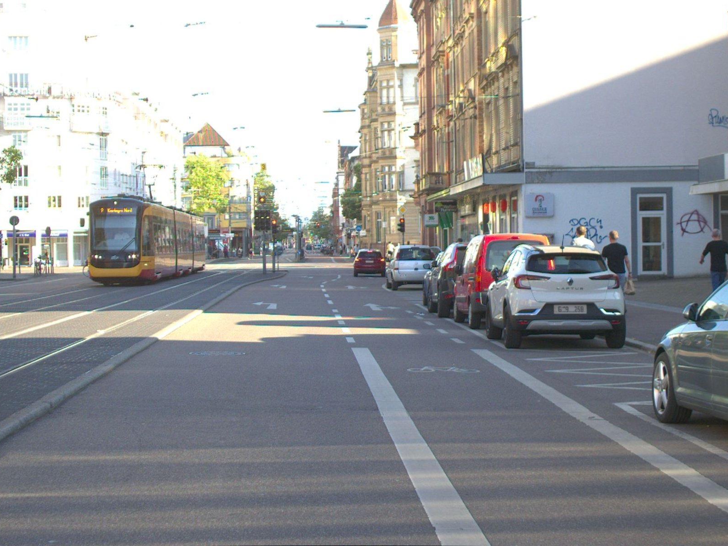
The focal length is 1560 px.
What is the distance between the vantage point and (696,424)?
537 inches

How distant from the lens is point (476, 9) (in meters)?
75.0

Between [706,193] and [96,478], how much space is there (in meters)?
40.7

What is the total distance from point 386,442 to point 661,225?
2037 inches

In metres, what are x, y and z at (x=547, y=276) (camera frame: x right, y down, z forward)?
(2.72, 0.06, 23.13)

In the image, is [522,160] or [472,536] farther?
[522,160]

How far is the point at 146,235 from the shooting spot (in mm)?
61759

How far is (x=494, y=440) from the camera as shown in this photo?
12678 mm

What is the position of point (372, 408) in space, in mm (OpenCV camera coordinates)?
(86, 1295, 15044)

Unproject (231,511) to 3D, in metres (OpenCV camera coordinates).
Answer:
(-0.77, 1.37, 9.01)

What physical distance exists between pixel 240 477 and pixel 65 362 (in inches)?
379

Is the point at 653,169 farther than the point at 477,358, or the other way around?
the point at 653,169

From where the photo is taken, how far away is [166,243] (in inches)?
2376

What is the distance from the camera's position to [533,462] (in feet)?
36.8

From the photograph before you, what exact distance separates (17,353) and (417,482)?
1231cm

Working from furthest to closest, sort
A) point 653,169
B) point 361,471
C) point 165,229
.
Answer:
point 165,229 > point 653,169 > point 361,471

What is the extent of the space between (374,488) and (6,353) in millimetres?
12637

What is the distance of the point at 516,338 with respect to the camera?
23.6 m

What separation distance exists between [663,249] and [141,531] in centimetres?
4739

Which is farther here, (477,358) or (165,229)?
(165,229)

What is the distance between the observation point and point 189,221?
73.5 metres

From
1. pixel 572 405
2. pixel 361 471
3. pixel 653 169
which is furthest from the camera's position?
pixel 653 169

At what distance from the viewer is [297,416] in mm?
14414
